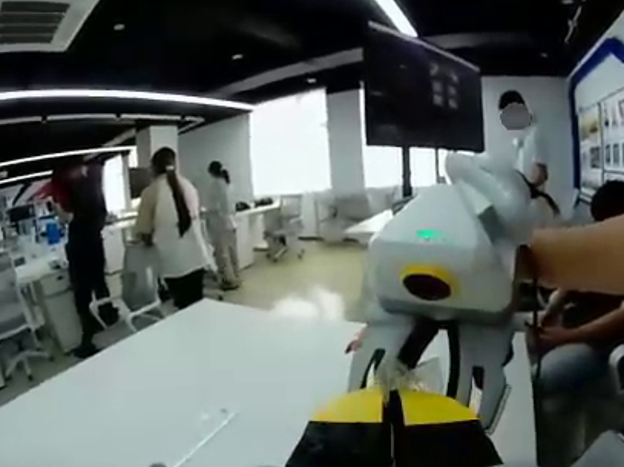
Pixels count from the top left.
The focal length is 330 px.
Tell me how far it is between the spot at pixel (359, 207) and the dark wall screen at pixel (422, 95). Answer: 394.5 centimetres
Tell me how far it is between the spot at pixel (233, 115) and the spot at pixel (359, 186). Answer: 297.1 centimetres
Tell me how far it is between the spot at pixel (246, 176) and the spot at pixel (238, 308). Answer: 509.5 centimetres
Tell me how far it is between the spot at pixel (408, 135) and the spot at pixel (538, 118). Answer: 405.9 centimetres
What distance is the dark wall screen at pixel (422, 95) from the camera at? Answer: 86.4 centimetres
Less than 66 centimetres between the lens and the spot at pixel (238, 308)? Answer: no
